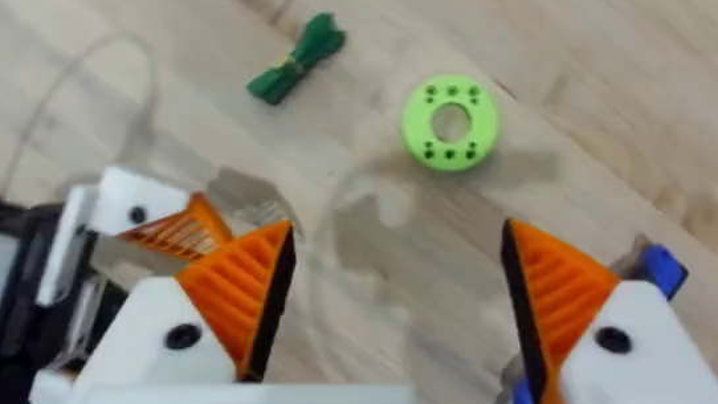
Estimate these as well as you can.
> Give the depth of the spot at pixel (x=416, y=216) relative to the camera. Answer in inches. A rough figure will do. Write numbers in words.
eighteen inches
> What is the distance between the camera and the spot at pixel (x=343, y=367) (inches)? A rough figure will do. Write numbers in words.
nineteen inches
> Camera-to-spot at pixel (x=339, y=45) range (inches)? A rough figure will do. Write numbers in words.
eighteen inches
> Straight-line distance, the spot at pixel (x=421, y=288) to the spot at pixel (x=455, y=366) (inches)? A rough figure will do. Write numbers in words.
three inches
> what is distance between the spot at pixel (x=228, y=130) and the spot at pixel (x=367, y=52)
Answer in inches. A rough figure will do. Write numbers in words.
six inches
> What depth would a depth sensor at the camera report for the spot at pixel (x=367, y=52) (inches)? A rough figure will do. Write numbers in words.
eighteen inches
